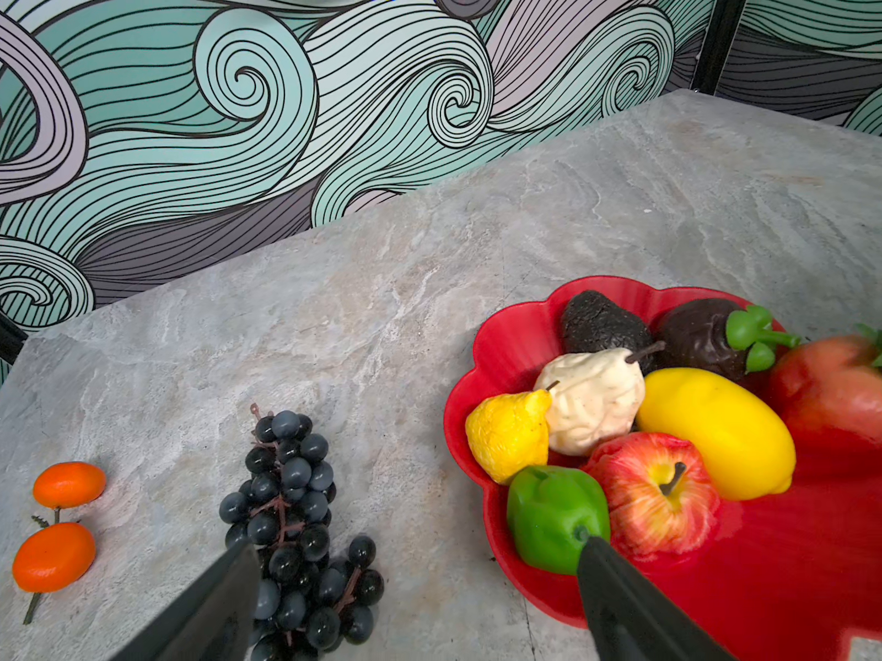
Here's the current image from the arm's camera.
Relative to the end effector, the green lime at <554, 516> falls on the right.
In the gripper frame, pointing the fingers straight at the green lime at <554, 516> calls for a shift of 0.064m to the right and 0.061m down.
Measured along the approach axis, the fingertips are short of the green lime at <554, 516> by 0.058m.
